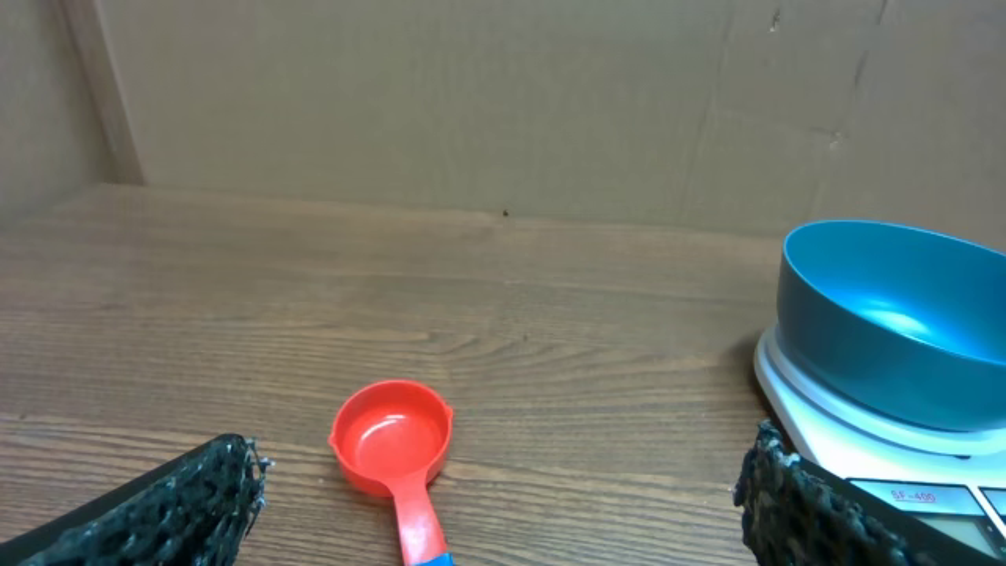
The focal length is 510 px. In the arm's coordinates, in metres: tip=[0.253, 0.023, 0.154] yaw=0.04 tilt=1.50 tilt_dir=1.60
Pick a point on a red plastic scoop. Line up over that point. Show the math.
Red plastic scoop: pixel (389, 439)
Going straight down, the gripper lands: below the picture
Error right in the picture: about -0.056 m
Error up in the picture: about 0.144 m
Picture right, in the arm's axes = (cos(yaw), sin(yaw)) = (cos(0.04), sin(0.04)) = (0.999, 0.040)
Picture up, in the arm's axes = (-sin(yaw), cos(yaw)) = (-0.040, 0.999)
Move = error right * picture right + error up * picture up = -0.056 * (0.999, 0.040) + 0.144 * (-0.040, 0.999) = (-0.062, 0.142) m
Target = tip + move = (0.253, 0.023) + (-0.062, 0.142) = (0.191, 0.165) m
Distance to move = sqrt((-0.062)^2 + 0.142^2) = 0.155 m
Lined up to begin with (within 0.02 m)? 0.155 >= 0.02, so no
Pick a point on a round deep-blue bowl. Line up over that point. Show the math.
Round deep-blue bowl: pixel (892, 290)
Going straight down, the gripper lands: below the picture
Error right in the picture: about 0.297 m
Error up in the picture: about 0.259 m
Picture right, in the arm's axes = (cos(yaw), sin(yaw)) = (cos(0.04), sin(0.04)) = (0.999, 0.040)
Picture up, in the arm's axes = (-sin(yaw), cos(yaw)) = (-0.040, 0.999)
Move = error right * picture right + error up * picture up = 0.297 * (0.999, 0.040) + 0.259 * (-0.040, 0.999) = (0.286, 0.271) m
Target = tip + move = (0.253, 0.023) + (0.286, 0.271) = (0.539, 0.294) m
Distance to move = sqrt(0.286^2 + 0.271^2) = 0.394 m
Lined up to begin with (within 0.02 m)? 0.394 >= 0.02, so no
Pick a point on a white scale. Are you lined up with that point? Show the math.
White scale: pixel (931, 470)
Going straight down, the gripper lands: below the picture
Error right in the picture: about 0.246 m
Error up in the picture: about 0.125 m
Picture right, in the arm's axes = (cos(yaw), sin(yaw)) = (cos(0.04), sin(0.04)) = (0.999, 0.040)
Picture up, in the arm's axes = (-sin(yaw), cos(yaw)) = (-0.040, 0.999)
Move = error right * picture right + error up * picture up = 0.246 * (0.999, 0.040) + 0.125 * (-0.040, 0.999) = (0.241, 0.135) m
Target = tip + move = (0.253, 0.023) + (0.241, 0.135) = (0.494, 0.158) m
Distance to move = sqrt(0.241^2 + 0.135^2) = 0.276 m
Lined up (within 0.02 m)? 0.276 >= 0.02, so no
